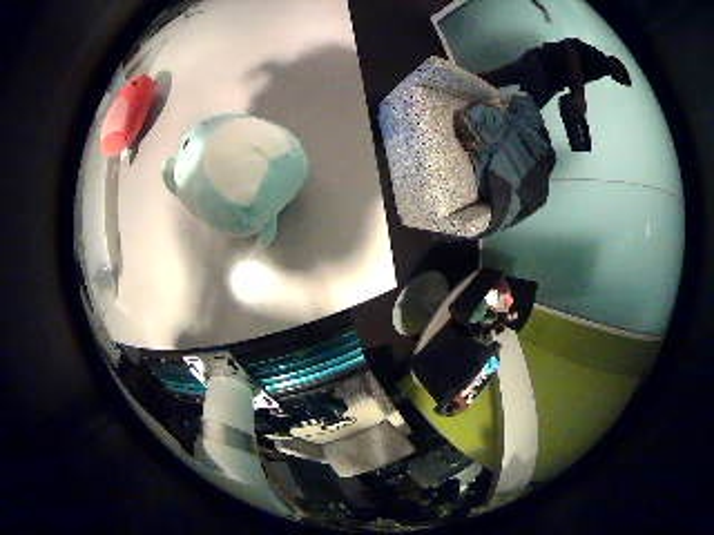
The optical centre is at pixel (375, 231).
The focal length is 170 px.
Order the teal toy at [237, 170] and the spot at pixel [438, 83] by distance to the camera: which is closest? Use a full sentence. Of the spot at pixel [438, 83] and the teal toy at [237, 170], the one nearer the lens is the teal toy at [237, 170].
